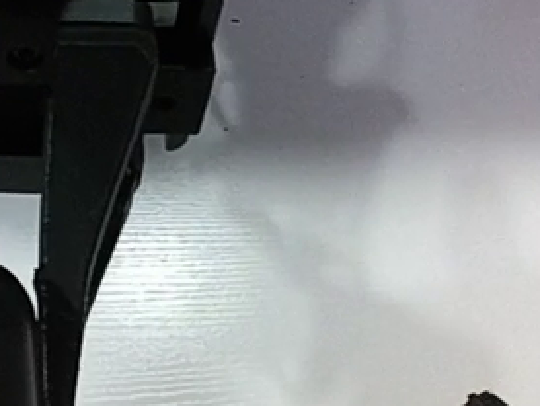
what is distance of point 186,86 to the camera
15.5 cm.

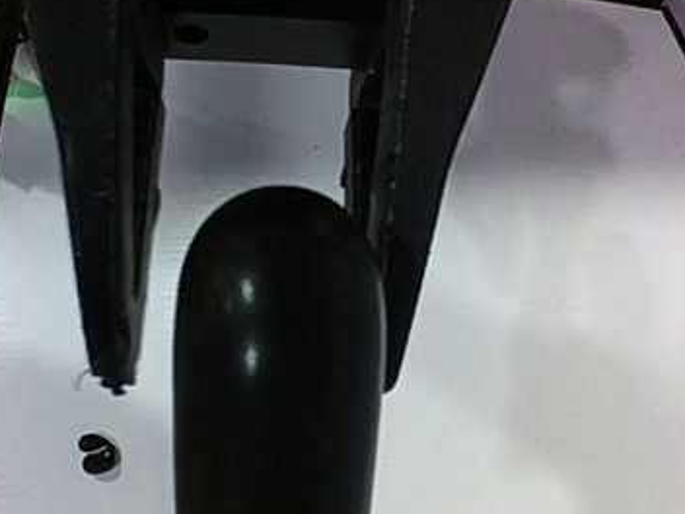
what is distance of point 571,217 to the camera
54.8 cm.

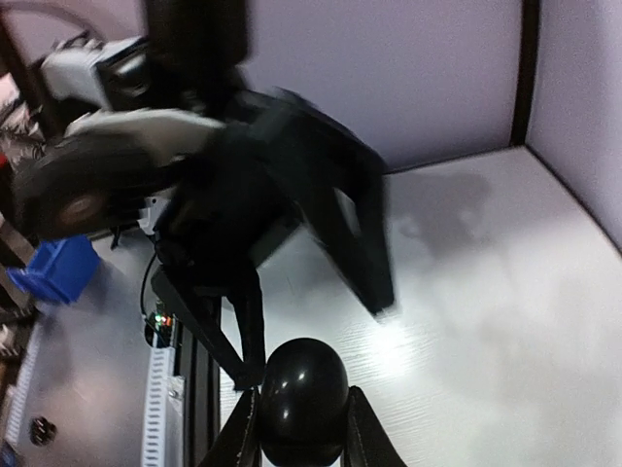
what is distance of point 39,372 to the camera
50.6 cm.

